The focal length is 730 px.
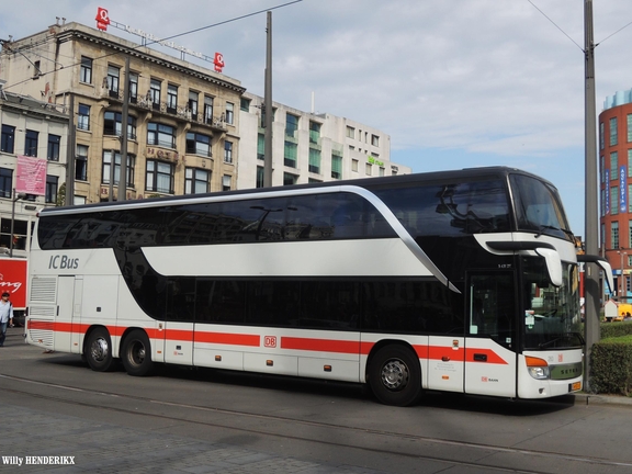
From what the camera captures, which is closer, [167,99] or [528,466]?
[528,466]

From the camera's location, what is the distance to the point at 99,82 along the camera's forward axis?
172ft

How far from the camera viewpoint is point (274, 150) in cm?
7817

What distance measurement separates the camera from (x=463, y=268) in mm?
12871

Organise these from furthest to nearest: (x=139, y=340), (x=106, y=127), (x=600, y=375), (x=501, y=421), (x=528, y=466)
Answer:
(x=106, y=127) > (x=139, y=340) > (x=600, y=375) > (x=501, y=421) > (x=528, y=466)

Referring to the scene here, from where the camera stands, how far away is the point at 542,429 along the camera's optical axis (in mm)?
11360

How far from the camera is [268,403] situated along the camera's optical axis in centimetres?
1391

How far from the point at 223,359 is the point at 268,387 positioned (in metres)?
1.27

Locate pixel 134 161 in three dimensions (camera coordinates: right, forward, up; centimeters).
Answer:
(-1370, 5478, 567)

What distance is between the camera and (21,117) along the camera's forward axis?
48224mm

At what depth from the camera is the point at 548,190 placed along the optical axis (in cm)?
1350

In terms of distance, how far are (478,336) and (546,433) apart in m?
2.21

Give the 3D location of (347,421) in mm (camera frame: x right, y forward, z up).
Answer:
(509, 11831, -3009)

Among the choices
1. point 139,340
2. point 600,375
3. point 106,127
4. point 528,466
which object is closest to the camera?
point 528,466

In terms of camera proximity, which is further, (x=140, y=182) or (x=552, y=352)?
(x=140, y=182)

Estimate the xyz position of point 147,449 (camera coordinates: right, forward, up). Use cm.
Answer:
(-203, 876, -256)

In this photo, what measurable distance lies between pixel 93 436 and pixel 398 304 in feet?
20.5

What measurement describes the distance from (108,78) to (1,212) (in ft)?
42.8

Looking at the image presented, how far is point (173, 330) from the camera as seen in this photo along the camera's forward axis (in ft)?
56.3

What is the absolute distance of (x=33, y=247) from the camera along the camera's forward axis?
67.3 feet

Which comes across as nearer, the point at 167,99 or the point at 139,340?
the point at 139,340

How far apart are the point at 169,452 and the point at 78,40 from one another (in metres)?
47.7

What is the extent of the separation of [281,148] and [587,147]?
6447cm
